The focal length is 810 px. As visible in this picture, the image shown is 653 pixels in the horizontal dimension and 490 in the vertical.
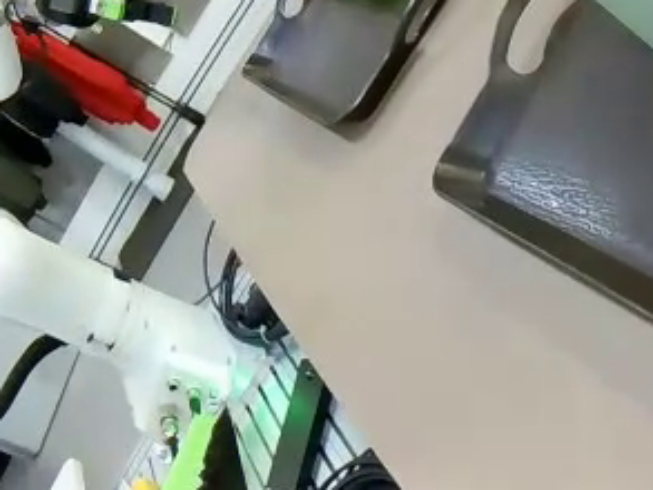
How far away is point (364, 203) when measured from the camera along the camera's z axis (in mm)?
654

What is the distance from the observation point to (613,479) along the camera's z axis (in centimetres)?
34.3

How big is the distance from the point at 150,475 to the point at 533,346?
2.689 feet

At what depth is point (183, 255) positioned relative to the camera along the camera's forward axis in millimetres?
3857

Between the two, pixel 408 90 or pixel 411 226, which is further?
pixel 408 90

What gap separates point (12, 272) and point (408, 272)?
0.508 meters

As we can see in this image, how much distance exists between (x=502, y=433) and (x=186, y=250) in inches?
138.19

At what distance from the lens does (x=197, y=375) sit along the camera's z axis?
1007 millimetres

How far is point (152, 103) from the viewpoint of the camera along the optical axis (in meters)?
4.486

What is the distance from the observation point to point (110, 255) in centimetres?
464.1

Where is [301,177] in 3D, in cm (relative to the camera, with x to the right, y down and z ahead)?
(-2.4, -6.6, 78.6)

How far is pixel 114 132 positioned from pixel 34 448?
1.969 metres

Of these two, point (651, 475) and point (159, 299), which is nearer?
point (651, 475)

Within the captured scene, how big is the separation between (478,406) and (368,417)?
0.101 metres

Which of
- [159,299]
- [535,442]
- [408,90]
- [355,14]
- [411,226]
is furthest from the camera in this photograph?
[159,299]

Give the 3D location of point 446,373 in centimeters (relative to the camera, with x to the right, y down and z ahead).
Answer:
(7.1, 7.7, 47.6)

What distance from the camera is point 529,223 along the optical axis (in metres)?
0.454

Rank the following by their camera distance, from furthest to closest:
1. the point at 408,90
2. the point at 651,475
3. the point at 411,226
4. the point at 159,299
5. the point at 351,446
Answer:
the point at 159,299 → the point at 351,446 → the point at 408,90 → the point at 411,226 → the point at 651,475

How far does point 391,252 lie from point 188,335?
49.3cm

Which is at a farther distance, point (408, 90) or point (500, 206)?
point (408, 90)

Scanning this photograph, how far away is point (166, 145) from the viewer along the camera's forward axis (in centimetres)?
457.3

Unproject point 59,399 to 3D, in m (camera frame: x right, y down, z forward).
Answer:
(-1.624, 0.933, 4.669)

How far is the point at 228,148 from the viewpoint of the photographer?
40.02 inches
